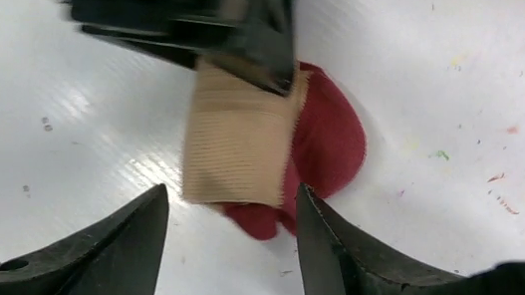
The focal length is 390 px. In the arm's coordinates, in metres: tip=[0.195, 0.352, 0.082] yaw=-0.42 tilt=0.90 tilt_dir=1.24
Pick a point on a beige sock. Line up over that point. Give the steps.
Beige sock: at (239, 133)
Spot straight below the gripper: (238, 192)
Offset right in the picture ≈ 0.000 m
Offset up in the picture ≈ 0.026 m
Picture right, in the arm's axes = (cos(yaw), sin(yaw)) = (cos(-0.42), sin(-0.42)) = (0.913, -0.408)
Picture up, in the arm's axes = (-sin(yaw), cos(yaw)) = (0.408, 0.913)
Move = offset right * picture right + offset up * picture up = 0.000 * (0.913, -0.408) + 0.026 * (0.408, 0.913) = (0.011, 0.024) m
Goal = tip + move = (0.195, 0.352) + (0.011, 0.024) = (0.206, 0.376) m
Distance to move = sqrt(0.011^2 + 0.024^2) = 0.026 m
Already lined up (within 0.02 m)? 0.026 >= 0.02, so no
